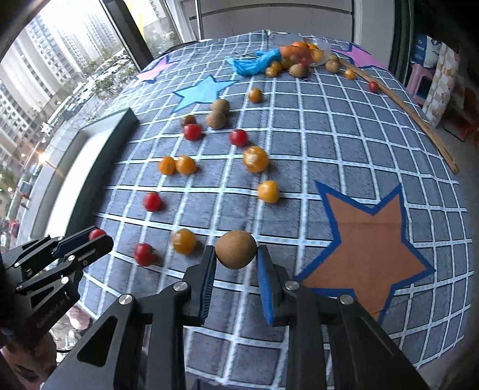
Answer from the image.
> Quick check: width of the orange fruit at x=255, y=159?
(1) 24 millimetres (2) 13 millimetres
1
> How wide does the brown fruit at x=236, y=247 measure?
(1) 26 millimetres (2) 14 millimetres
1
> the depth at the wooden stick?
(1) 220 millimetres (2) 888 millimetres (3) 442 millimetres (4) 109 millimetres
1
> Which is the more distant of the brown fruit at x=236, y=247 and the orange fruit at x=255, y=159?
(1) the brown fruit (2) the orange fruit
2
